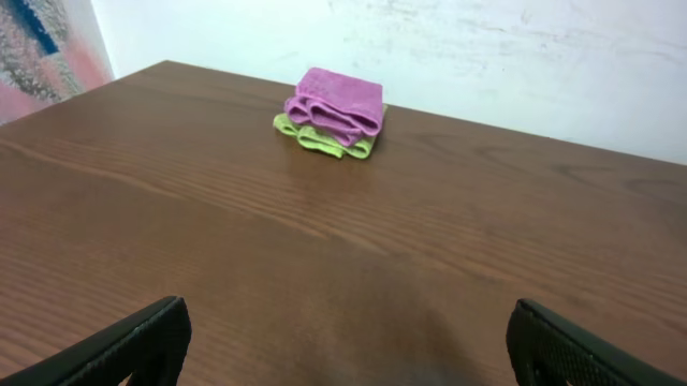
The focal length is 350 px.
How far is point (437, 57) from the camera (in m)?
0.587
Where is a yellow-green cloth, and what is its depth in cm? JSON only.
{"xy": [311, 137], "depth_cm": 44.2}
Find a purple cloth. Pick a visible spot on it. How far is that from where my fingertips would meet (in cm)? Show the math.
Where the fingertips would meet: pixel (342, 316), depth ≈ 9.5 cm
Purple cloth: pixel (335, 103), depth ≈ 42.3 cm
Ahead = object depth - fingertip depth = 42.3 - 9.5 = 32.8 cm
Right of the fingertips ≈ -1.2 cm
Down from the fingertips ≈ -14.3 cm
Total distance = √(ahead² + right² + down²) = √(32.8² + (-1.2)² + (-14.3)²) = 35.8 cm
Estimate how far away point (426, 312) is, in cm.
28.2
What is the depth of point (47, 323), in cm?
24.6
